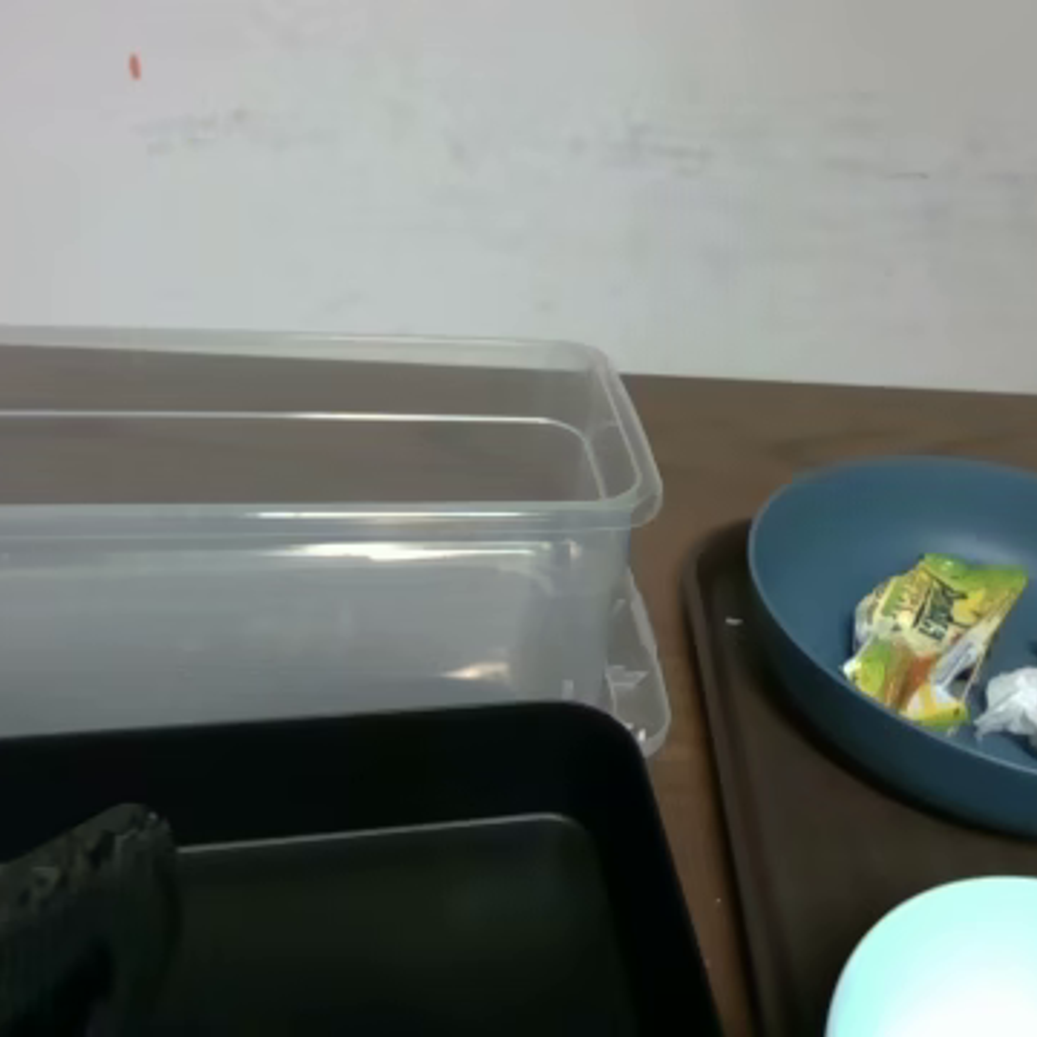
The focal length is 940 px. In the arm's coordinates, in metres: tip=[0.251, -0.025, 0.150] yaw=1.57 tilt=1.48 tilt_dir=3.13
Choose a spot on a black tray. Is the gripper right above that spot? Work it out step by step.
Black tray: pixel (430, 882)
Spot straight below the gripper: below the picture
Gap right in the picture ≈ -0.037 m
Gap up in the picture ≈ 0.117 m
Picture right, in the arm's axes = (cos(yaw), sin(yaw)) = (cos(1.57), sin(1.57)) = (0.001, 1.000)
Picture up, in the arm's axes = (-sin(yaw), cos(yaw)) = (-1.000, 0.001)
Move = gap right × picture right + gap up × picture up = -0.037 × (0.001, 1.000) + 0.117 × (-1.000, 0.001) = (-0.117, -0.037) m
Goal = tip + move = (0.251, -0.025) + (-0.117, -0.037) = (0.134, -0.062) m
Distance to move = √((-0.117)² + (-0.037)²) = 0.123 m
Lined up (within 0.02 m)? 0.123 ≥ 0.02, so no
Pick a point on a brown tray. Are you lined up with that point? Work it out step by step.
Brown tray: pixel (842, 848)
Spot straight below the gripper: below the picture
Gap right in the picture ≈ 0.092 m
Gap up in the picture ≈ 0.139 m
Picture right, in the arm's axes = (cos(yaw), sin(yaw)) = (cos(1.57), sin(1.57)) = (0.001, 1.000)
Picture up, in the arm's axes = (-sin(yaw), cos(yaw)) = (-1.000, 0.001)
Move = gap right × picture right + gap up × picture up = 0.092 × (0.001, 1.000) + 0.139 × (-1.000, 0.001) = (-0.139, 0.092) m
Goal = tip + move = (0.251, -0.025) + (-0.139, 0.092) = (0.112, 0.067) m
Distance to move = √((-0.139)² + 0.092²) = 0.167 m
Lined up (within 0.02 m)? 0.167 ≥ 0.02, so no
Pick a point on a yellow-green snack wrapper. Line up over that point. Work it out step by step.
Yellow-green snack wrapper: pixel (931, 614)
Spot straight below the gripper: below the picture
Gap right in the picture ≈ 0.145 m
Gap up in the picture ≈ 0.244 m
Picture right, in the arm's axes = (cos(yaw), sin(yaw)) = (cos(1.57), sin(1.57)) = (0.001, 1.000)
Picture up, in the arm's axes = (-sin(yaw), cos(yaw)) = (-1.000, 0.001)
Move = gap right × picture right + gap up × picture up = 0.145 × (0.001, 1.000) + 0.244 × (-1.000, 0.001) = (-0.244, 0.145) m
Goal = tip + move = (0.251, -0.025) + (-0.244, 0.145) = (0.007, 0.120) m
Distance to move = √((-0.244)² + 0.145²) = 0.284 m
Lined up before moving (within 0.02 m)? 0.284 ≥ 0.02, so no
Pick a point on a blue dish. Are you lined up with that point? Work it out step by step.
Blue dish: pixel (874, 514)
Spot straight below the gripper: below the picture
Gap right in the picture ≈ 0.130 m
Gap up in the picture ≈ 0.299 m
Picture right, in the arm's axes = (cos(yaw), sin(yaw)) = (cos(1.57), sin(1.57)) = (0.001, 1.000)
Picture up, in the arm's axes = (-sin(yaw), cos(yaw)) = (-1.000, 0.001)
Move = gap right × picture right + gap up × picture up = 0.130 × (0.001, 1.000) + 0.299 × (-1.000, 0.001) = (-0.299, 0.130) m
Goal = tip + move = (0.251, -0.025) + (-0.299, 0.130) = (-0.048, 0.105) m
Distance to move = √((-0.299)² + 0.130²) = 0.326 m
Lined up (within 0.02 m)? 0.326 ≥ 0.02, so no
